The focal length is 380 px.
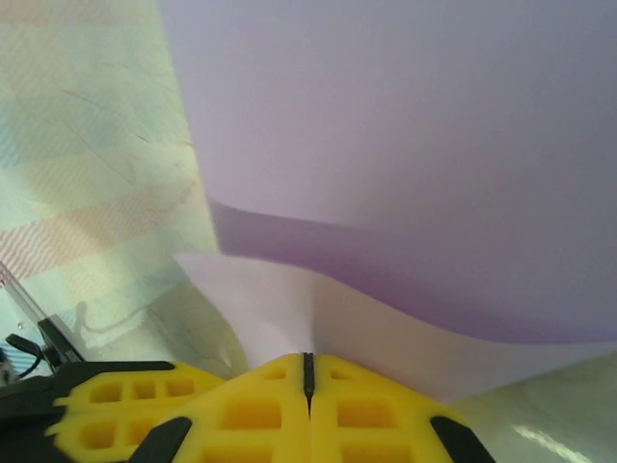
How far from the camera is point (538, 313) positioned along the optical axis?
62 mm

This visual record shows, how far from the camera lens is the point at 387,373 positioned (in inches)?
3.61

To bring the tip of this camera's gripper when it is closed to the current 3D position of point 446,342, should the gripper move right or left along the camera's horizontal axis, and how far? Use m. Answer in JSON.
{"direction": "right", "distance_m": 0.028}

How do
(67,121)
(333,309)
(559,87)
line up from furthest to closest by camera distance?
1. (67,121)
2. (333,309)
3. (559,87)

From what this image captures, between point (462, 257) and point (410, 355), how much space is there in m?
0.029

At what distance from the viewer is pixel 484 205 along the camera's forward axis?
0.062 meters

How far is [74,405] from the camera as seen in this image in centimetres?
12.0

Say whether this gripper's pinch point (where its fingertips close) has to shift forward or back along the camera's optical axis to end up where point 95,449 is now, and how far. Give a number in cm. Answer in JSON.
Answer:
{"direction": "forward", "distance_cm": 2.0}

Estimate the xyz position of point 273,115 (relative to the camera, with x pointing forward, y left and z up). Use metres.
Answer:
(0.085, 0.007, 0.026)

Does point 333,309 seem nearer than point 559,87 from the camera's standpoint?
No

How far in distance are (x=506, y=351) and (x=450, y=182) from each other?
0.033 metres

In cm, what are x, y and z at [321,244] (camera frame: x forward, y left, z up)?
(9.0, -0.4, -0.3)

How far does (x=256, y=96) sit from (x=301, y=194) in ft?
0.080

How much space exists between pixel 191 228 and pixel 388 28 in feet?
0.296

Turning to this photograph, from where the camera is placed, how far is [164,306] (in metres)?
0.171

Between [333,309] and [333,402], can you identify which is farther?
[333,309]

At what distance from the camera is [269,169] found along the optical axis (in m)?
0.092

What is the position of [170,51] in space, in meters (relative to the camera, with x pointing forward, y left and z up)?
(0.101, 0.036, 0.049)

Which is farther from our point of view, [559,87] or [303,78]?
[303,78]

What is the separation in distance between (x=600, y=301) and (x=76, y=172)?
20.4 centimetres

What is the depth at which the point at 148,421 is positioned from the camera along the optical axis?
120 mm

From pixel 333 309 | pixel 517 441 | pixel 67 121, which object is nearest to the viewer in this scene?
pixel 517 441

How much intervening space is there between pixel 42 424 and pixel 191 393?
46 millimetres

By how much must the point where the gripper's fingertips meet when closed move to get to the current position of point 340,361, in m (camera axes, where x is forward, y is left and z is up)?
(-0.008, -0.007, 0.006)

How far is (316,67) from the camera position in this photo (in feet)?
0.239

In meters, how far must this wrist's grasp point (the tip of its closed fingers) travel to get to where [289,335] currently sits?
0.021

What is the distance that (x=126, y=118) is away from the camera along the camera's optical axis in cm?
13.0
